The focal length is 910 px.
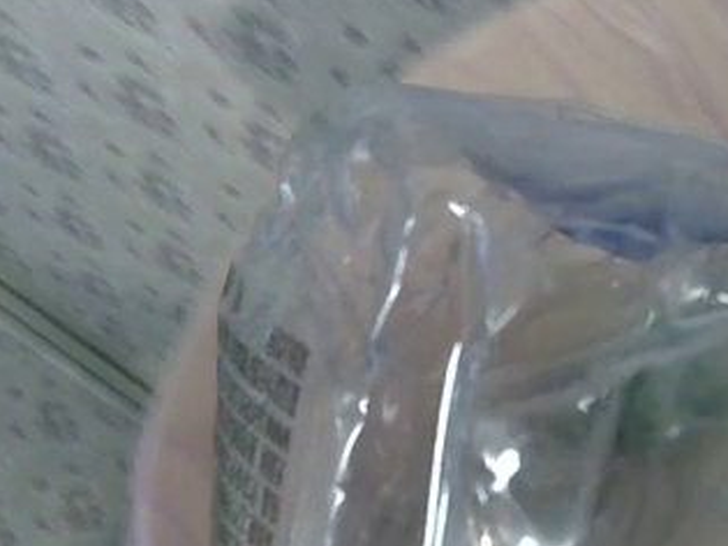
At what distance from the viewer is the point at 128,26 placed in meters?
0.555

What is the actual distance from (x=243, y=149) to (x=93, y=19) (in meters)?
0.120

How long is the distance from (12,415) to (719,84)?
71.5 cm

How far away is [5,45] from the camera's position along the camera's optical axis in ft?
1.980

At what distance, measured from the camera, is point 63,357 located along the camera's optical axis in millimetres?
884

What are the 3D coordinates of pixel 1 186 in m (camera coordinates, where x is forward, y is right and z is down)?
(0.738, -0.285, -0.068)

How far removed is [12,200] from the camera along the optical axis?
29.62 inches

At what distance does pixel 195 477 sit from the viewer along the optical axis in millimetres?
297

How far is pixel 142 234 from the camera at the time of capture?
2.398ft

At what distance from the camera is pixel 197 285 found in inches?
30.12

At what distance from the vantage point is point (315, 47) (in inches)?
20.40

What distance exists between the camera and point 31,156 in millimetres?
693

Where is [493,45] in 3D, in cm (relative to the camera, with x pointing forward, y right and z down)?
(35.3, 5.1, -8.9)

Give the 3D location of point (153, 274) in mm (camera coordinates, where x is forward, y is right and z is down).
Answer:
(770, -174, 1)
